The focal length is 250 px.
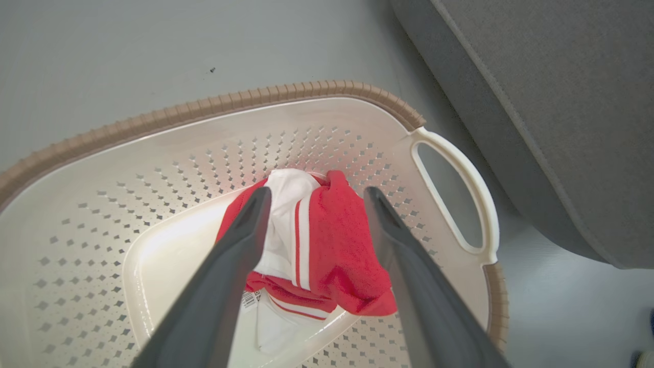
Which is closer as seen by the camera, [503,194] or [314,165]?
[314,165]

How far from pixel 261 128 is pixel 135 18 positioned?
31.1 cm

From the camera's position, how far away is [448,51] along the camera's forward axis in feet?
1.096

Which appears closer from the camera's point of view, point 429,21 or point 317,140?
point 317,140

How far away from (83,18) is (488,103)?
1.782ft

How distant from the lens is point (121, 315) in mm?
206

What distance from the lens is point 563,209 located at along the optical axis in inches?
10.70

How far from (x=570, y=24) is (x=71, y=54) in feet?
1.808

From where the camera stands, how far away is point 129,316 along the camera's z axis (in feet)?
0.701

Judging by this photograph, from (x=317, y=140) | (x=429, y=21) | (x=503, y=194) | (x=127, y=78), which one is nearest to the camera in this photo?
(x=317, y=140)

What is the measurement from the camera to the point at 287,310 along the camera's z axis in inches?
9.47

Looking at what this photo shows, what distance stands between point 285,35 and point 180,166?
30.0 centimetres

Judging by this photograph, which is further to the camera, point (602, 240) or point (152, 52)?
point (152, 52)

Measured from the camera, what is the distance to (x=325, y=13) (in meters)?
0.434

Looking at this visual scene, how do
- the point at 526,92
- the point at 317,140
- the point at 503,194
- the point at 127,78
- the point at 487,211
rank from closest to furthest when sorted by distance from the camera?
the point at 487,211
the point at 317,140
the point at 526,92
the point at 127,78
the point at 503,194

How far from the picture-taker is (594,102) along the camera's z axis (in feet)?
0.718

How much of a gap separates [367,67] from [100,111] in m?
0.379

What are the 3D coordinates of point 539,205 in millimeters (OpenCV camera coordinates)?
(264, 35, 301)

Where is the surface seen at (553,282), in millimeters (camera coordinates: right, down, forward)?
(363, 168, 381)

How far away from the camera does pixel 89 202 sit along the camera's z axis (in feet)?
0.529

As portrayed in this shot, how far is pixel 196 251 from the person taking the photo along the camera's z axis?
0.259 m

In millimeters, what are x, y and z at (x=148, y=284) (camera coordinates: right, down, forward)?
(-173, 105, 236)

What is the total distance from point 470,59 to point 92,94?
46.5cm
